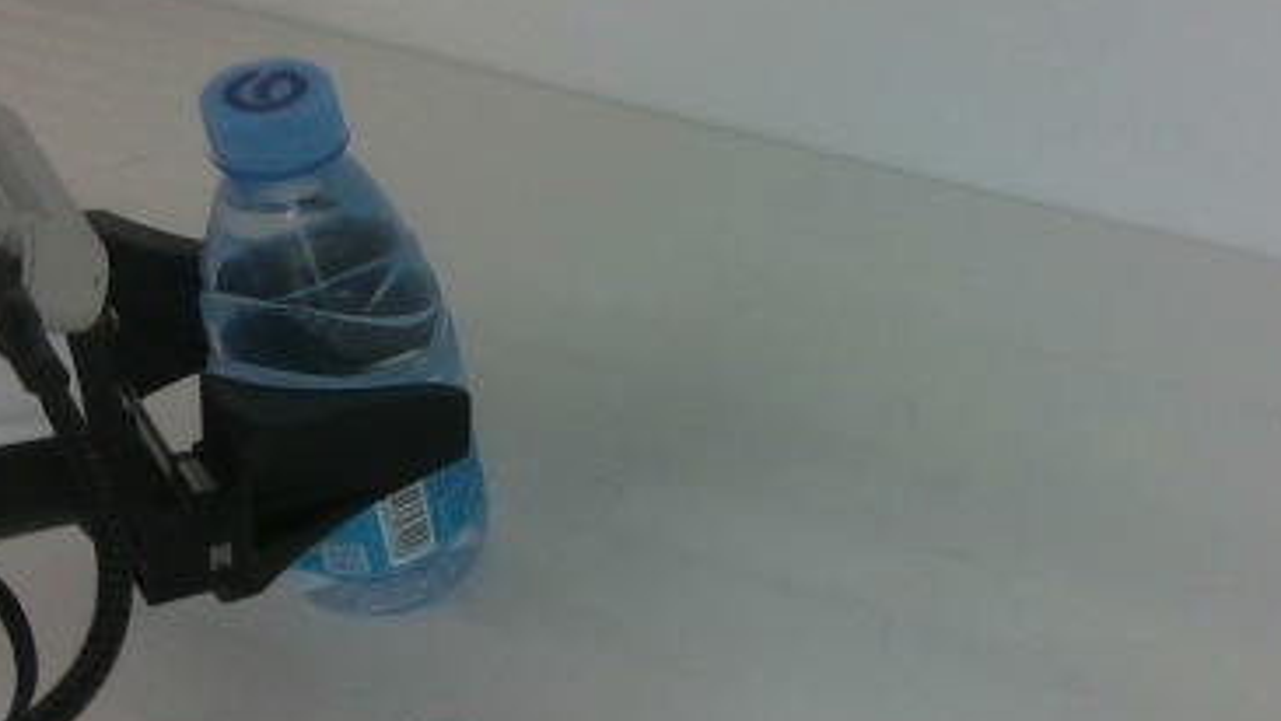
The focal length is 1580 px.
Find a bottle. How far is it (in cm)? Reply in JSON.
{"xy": [323, 309], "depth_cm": 39.9}
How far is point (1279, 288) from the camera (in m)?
0.608
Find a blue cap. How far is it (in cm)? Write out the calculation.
Pixel: (278, 134)
Edges: (207, 137), (338, 100)
Span in the image = √((338 − 207)² + (137 − 100)²) = 136 px
Physical span ≈ 3.1 cm
Depth = focal length × physical span / span in the image = 1580 × 3.1 / 136 = 36.0 cm
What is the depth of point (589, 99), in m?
0.693
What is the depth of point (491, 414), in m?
0.545
